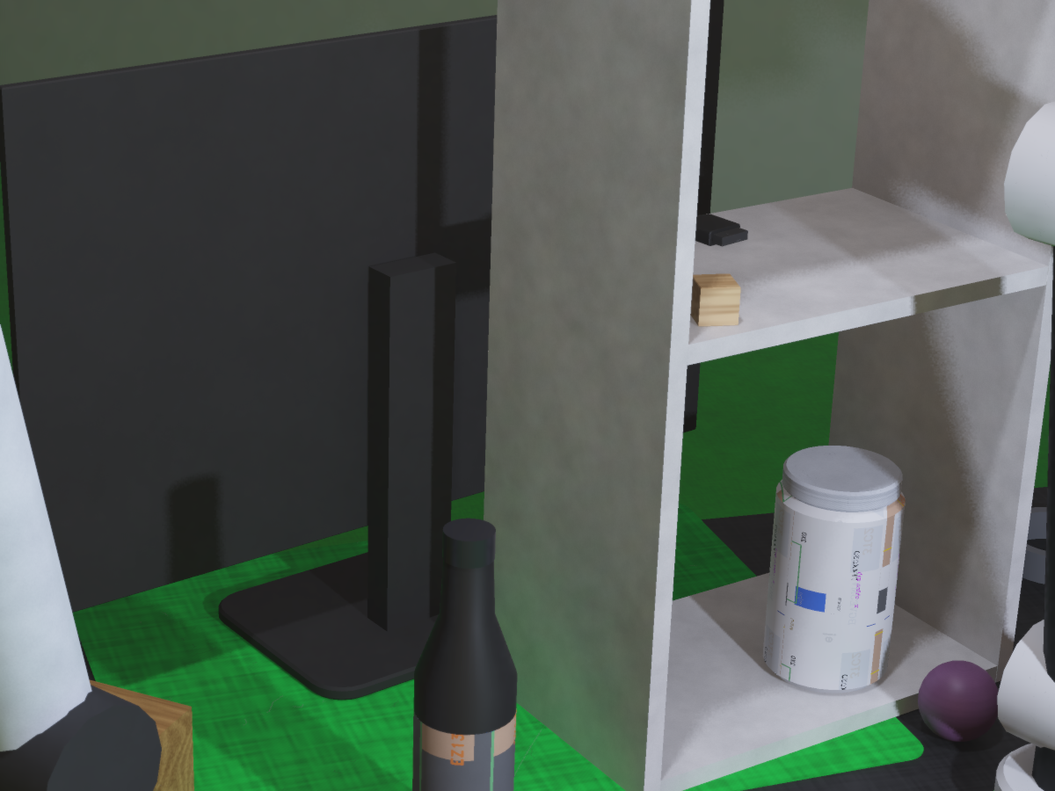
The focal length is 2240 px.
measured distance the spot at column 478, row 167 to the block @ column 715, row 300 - 0.28 m.
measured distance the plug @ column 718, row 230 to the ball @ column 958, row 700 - 0.35 m.
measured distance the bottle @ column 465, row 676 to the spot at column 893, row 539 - 0.37 m.
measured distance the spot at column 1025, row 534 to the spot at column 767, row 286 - 0.29 m.
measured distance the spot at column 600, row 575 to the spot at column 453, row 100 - 0.35 m.
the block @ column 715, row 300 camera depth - 1.34 m.
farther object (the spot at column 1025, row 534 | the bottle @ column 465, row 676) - The spot at column 1025, row 534.
